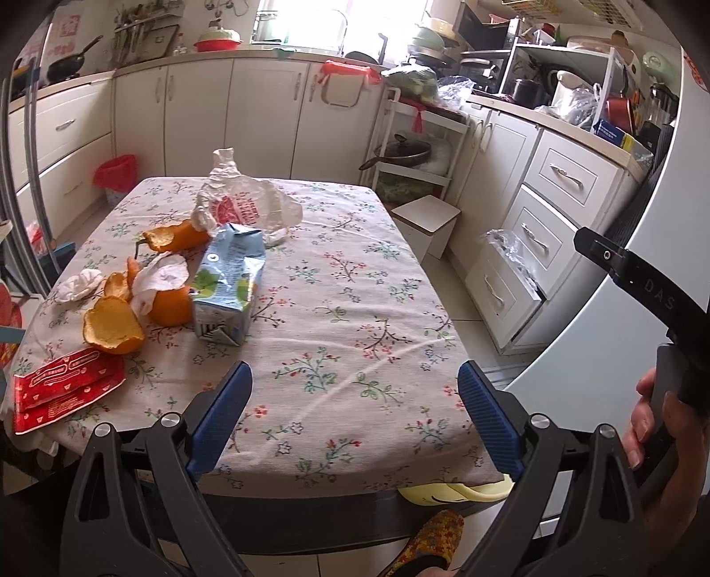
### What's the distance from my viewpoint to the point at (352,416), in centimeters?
Depth: 19.1 centimeters.

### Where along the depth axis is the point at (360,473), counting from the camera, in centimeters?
Roughly 16.1 centimeters.

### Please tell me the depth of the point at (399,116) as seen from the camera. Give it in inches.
About 38.8 inches from the camera.

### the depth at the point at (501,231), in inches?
31.7 inches or so.

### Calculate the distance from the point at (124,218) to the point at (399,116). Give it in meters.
Just about 1.075 meters.

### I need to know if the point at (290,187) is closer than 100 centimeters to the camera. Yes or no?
yes

